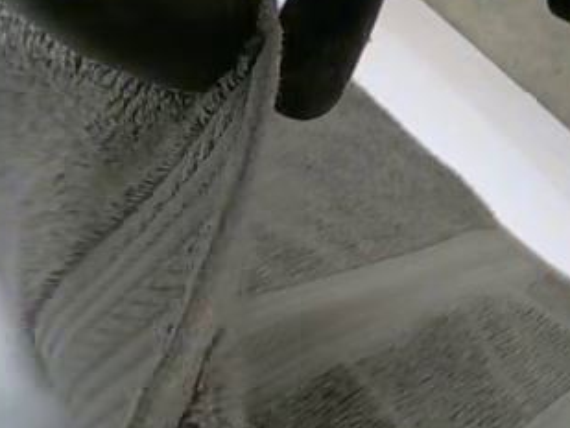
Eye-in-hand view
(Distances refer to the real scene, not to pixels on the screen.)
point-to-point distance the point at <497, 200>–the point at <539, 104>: 28 cm.
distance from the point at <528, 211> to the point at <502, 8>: 33 cm.
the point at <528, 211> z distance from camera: 48 cm.
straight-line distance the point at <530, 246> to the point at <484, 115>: 18 cm.
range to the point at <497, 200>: 47 cm.
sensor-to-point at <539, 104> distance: 70 cm.
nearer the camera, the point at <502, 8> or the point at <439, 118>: The point at <439, 118>.
